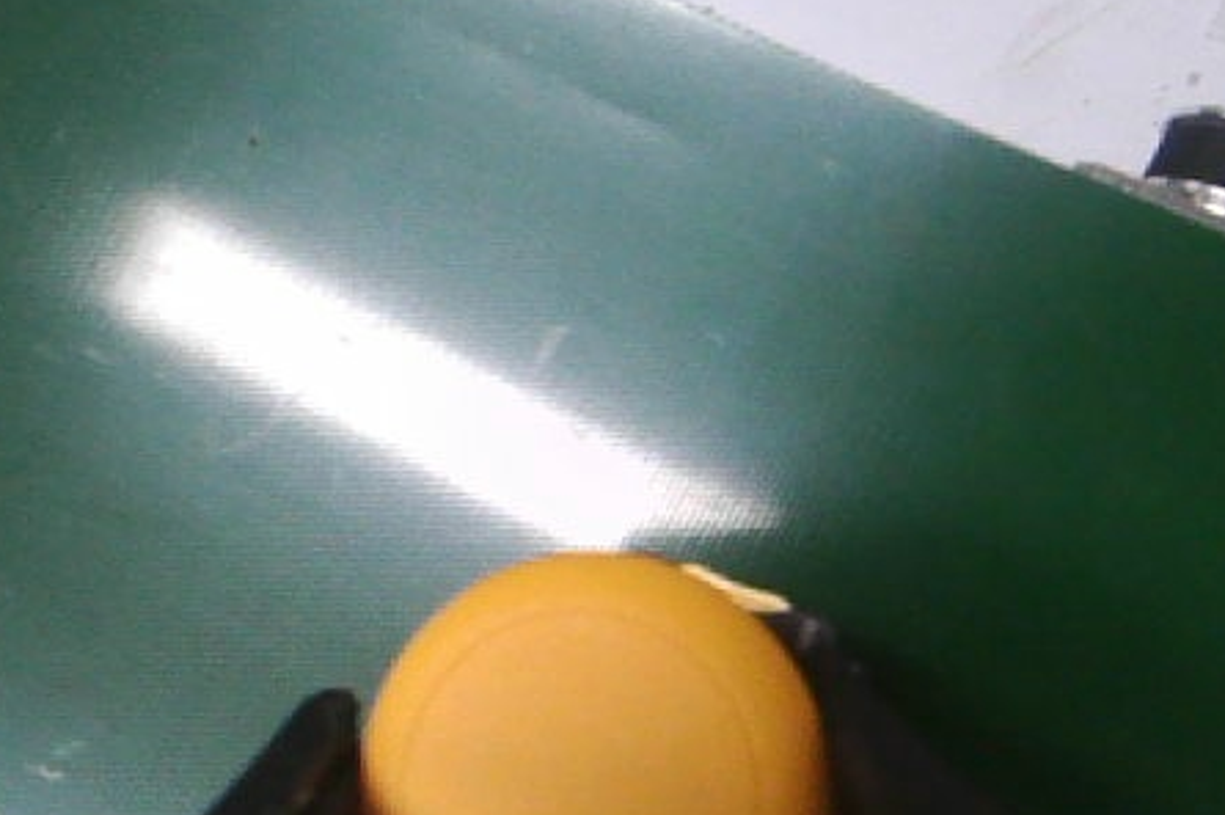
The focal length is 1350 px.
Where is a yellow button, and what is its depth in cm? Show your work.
Location: (598, 775)
Opposite edges: (367, 808), (827, 808)
Size in the image = 827 - 367 = 460 px
Actual size ≈ 3.4 cm
Depth = focal length × actual size / size in the image = 1350 × 3.4 / 460 = 10.0 cm
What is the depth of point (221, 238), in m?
0.194
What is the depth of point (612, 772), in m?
0.098
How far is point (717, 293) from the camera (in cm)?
18.4
